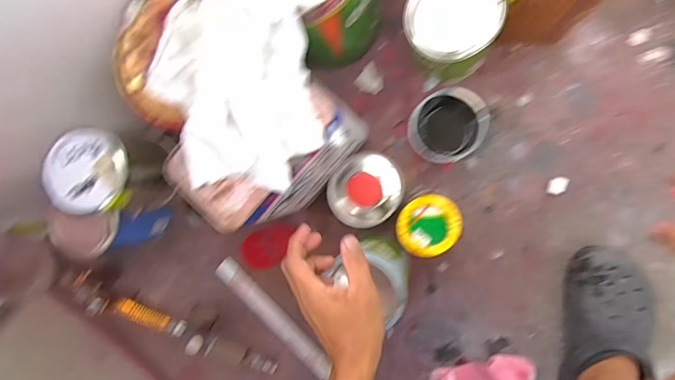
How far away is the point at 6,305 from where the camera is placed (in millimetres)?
804

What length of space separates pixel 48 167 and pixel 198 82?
0.203 metres

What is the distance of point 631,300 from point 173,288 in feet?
2.322

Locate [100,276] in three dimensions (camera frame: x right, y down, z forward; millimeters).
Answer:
(-389, 142, 695)

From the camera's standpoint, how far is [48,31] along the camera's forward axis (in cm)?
67.6

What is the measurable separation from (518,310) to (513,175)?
20.4 centimetres

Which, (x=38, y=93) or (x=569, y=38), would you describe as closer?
(x=569, y=38)

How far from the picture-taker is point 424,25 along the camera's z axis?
49.2 cm

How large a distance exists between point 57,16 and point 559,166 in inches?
32.65

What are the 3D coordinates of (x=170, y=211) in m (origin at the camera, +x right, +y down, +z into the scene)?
(-0.271, 0.035, 0.680)

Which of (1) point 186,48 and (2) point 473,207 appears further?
(2) point 473,207

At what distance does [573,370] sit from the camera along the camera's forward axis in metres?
0.549

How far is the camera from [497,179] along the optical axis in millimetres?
591

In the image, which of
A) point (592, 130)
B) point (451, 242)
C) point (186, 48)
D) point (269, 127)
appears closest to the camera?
point (269, 127)

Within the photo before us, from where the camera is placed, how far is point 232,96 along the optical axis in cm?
40.1

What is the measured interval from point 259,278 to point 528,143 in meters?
0.477

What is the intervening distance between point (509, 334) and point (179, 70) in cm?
57.7

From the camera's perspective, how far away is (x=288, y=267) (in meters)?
0.413

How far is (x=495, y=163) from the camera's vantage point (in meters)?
0.592

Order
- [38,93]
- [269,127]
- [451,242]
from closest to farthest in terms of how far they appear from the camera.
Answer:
[269,127]
[451,242]
[38,93]

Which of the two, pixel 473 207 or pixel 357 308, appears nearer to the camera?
pixel 357 308

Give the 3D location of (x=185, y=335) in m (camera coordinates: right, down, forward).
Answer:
(-0.235, 0.227, 0.647)

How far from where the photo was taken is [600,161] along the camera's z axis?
56.4 cm
